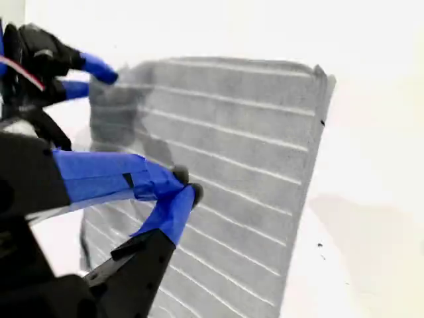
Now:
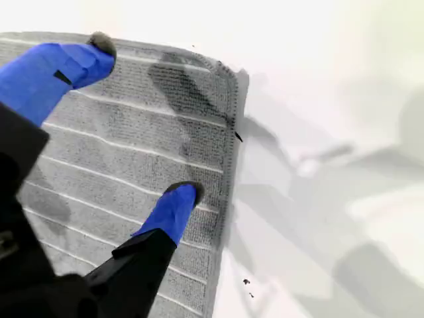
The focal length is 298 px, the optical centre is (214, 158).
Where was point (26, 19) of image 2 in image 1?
[180, 47]
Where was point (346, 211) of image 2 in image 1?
[416, 190]
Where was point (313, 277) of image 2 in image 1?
[382, 253]
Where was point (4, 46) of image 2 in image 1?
[159, 65]
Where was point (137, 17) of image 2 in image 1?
[262, 44]
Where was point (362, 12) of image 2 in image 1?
out of view
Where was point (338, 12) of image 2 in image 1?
[414, 38]
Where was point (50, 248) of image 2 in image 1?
hidden
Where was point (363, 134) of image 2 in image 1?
out of view
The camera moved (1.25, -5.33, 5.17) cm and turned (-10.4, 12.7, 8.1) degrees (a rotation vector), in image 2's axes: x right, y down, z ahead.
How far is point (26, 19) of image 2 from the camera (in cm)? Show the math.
Same point in image 1: (180, 47)
Lens distortion: small
Corrected for the turn = (180, 47) rotated by (10.4, -12.7, -8.1) degrees = (81, -17)
Parallax in x = 81 - 26 = 55 px
Pixels from centre = 81 - 214 = -133 px
Depth = (focal length * move right - pixels from centre * move ahead) / parallax = (298 * 1.25 - (-133) * 5.17) / 55 = (372.5 - (-687.61)) / 55 = 1060.11 / 55 = 19.3 cm
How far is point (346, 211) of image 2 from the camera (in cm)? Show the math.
Same point in image 1: (416, 190)
Lens distortion: small
Corrected for the turn = (416, 190) rotated by (10.4, -12.7, -8.1) degrees = (330, 114)
Parallax in y = 114 - 211 = -97 px
Pixels from centre = 114 - 158 = -44 px
Depth = (focal length * move down - pixels from centre * move ahead) / parallax = (298 * (-5.33) - (-44) * 5.17) / (-97) = (-1588.34 - (-227.48)) / (-97) = -1360.86 / (-97) = 14.0 cm
